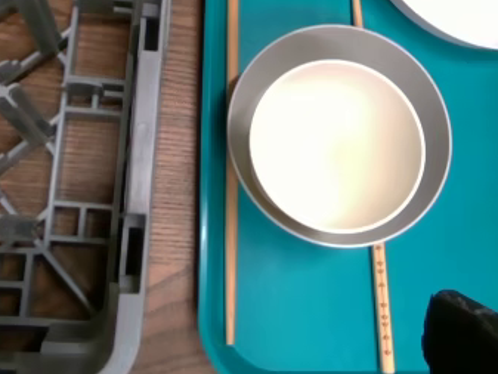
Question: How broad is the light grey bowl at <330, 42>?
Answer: approximately 11.7cm

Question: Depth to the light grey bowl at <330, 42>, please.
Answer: approximately 26.0cm

